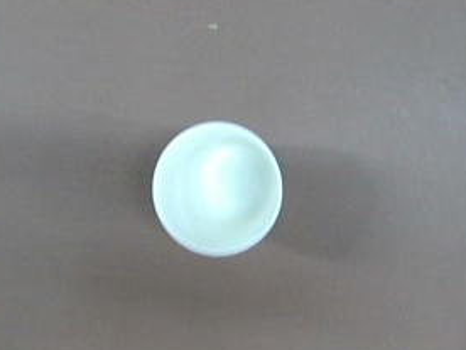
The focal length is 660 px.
Verify: width of the cup > 100 mm? (Y/N)
N
What distance separates the cup from the camera in mm? No need to be exact. Use a full sentence.
The cup appears at a camera distance of 423 mm.
